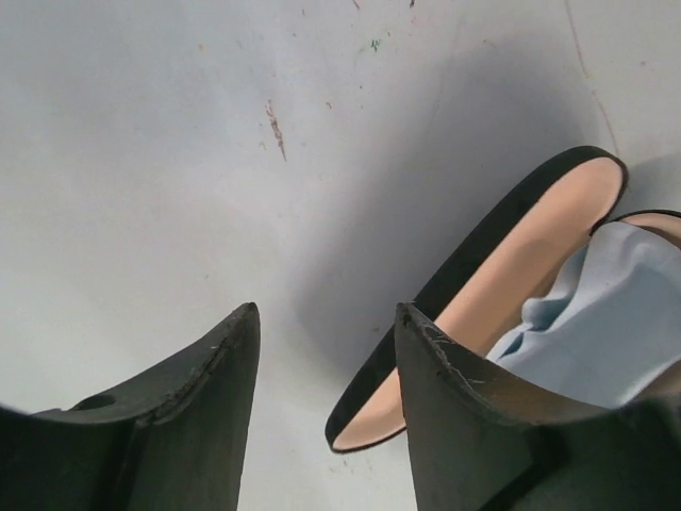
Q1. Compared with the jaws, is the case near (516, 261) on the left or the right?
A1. right

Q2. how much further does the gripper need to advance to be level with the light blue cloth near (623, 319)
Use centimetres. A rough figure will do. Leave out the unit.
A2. 1

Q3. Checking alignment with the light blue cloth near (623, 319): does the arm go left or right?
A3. right

